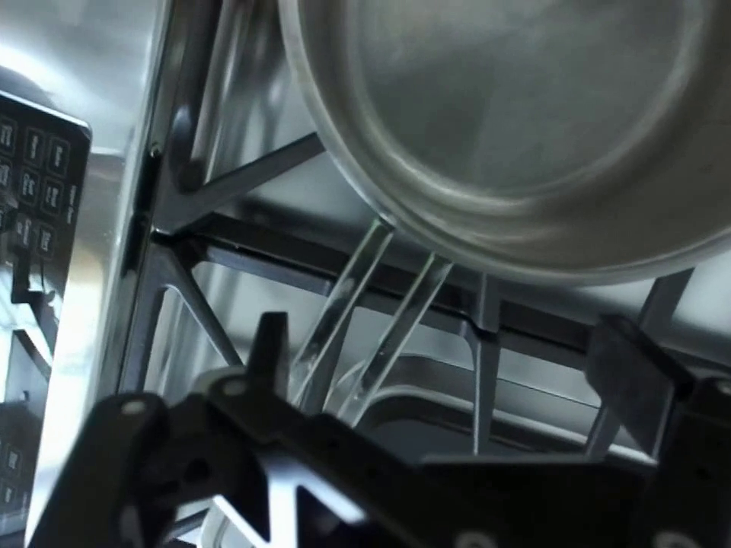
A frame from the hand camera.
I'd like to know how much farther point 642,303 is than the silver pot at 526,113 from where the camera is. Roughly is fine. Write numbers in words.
Fifty-four millimetres
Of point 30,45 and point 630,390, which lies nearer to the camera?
Point 630,390
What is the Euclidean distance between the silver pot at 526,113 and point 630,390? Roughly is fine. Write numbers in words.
One hundred fifty-two millimetres
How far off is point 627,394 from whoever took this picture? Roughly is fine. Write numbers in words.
One hundred forty-four millimetres
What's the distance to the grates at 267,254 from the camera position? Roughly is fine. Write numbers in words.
Two hundred ninety-four millimetres
